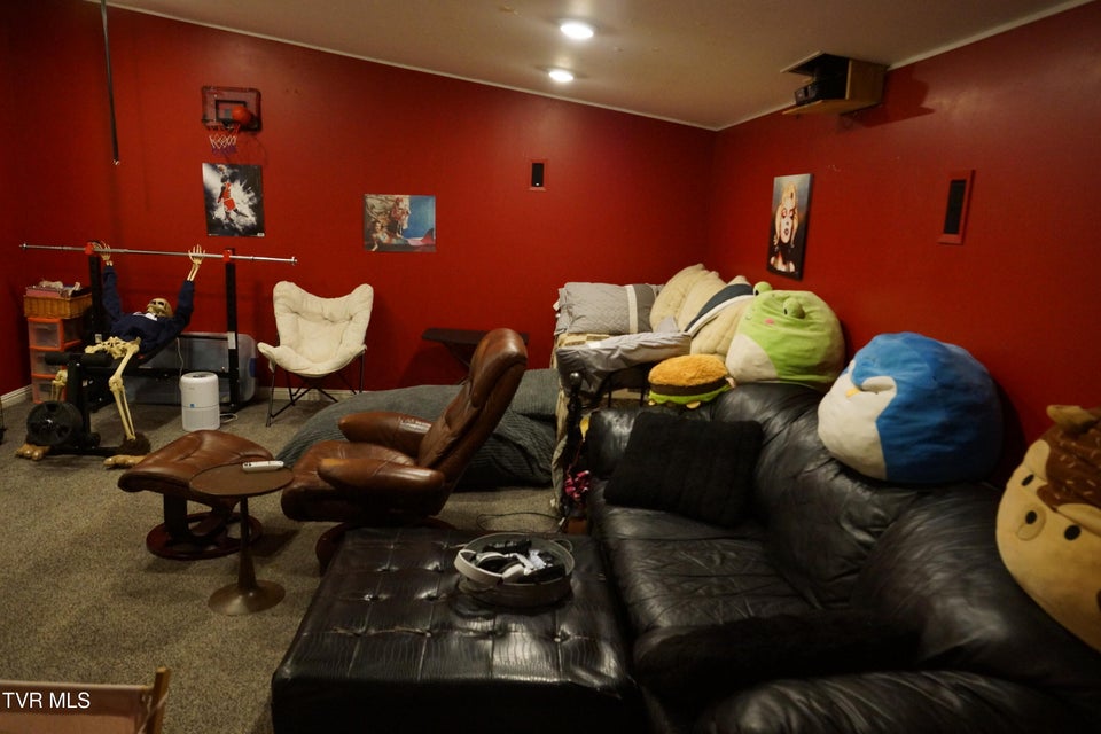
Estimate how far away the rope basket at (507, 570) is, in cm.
210.0
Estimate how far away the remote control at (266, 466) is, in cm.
283.0
